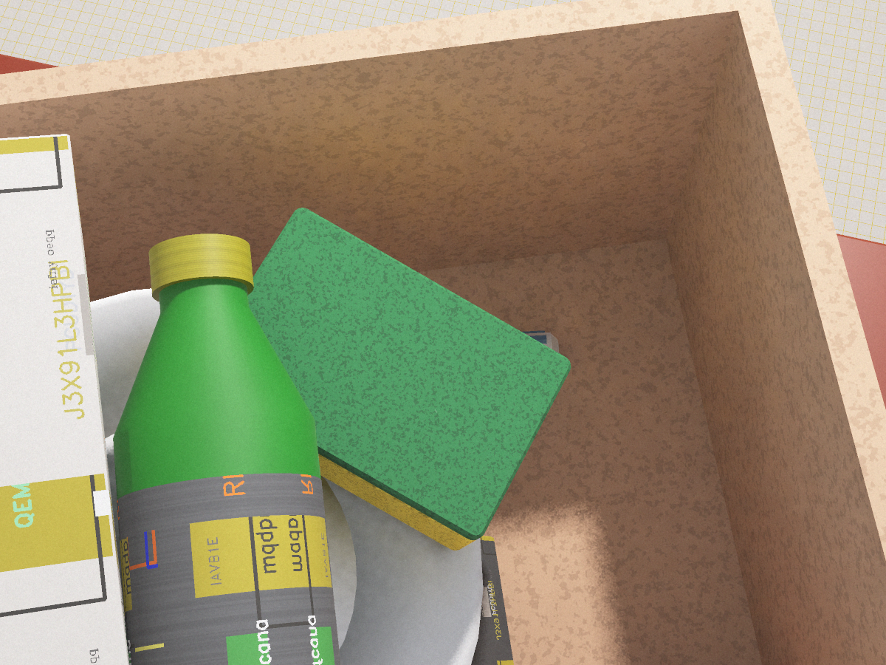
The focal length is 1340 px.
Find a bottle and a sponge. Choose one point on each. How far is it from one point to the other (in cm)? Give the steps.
Bottle: at (219, 480), depth ~ 35.8 cm
Sponge: at (402, 379), depth ~ 42.4 cm
Gap across the image ~ 5.3 cm
Depth gap = 42.4 - 35.8 = 6.6 cm
Total distance = sqrt(gap across the image**2 + depth gap**2) = sqrt(5.3**2 + 6.6**2) = 8.5 cm
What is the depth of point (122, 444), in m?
0.372
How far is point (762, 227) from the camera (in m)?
0.439
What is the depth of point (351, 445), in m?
0.416
